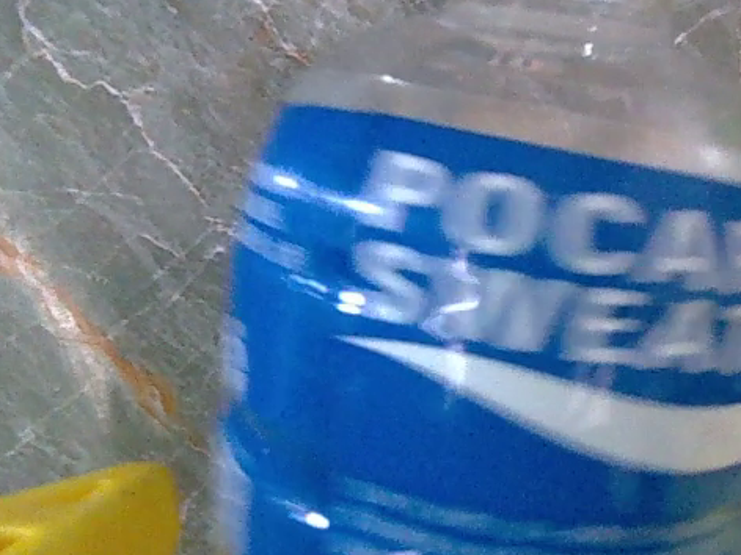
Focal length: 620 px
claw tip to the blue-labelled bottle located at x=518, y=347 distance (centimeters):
4.4
